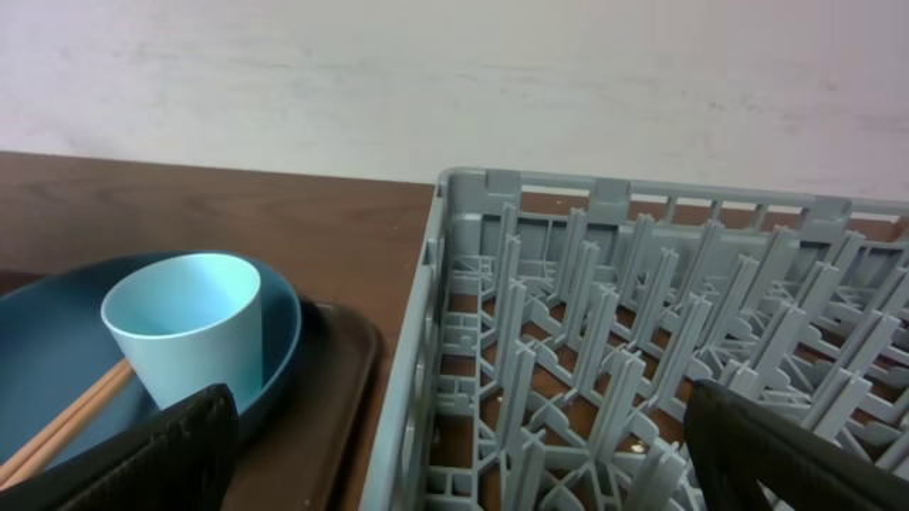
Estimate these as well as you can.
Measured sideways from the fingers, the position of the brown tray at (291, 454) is 91 mm left.
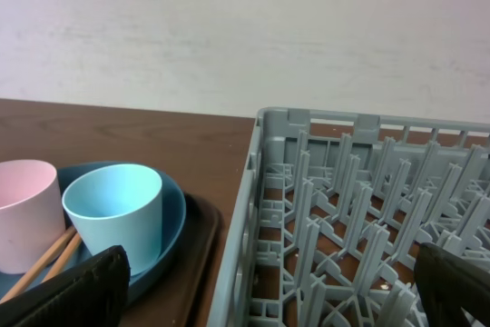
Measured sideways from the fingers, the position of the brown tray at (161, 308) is 87 mm left.
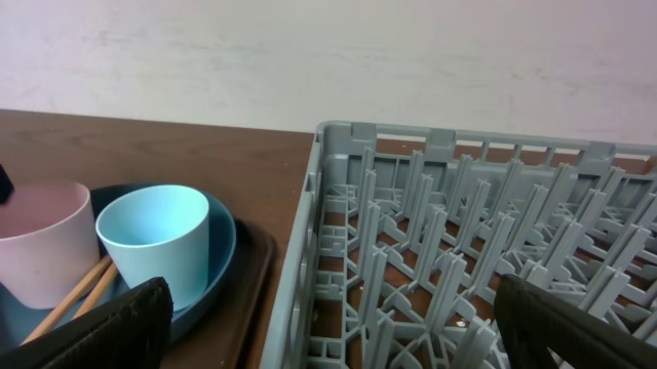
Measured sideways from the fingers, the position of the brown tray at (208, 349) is 88 mm left.
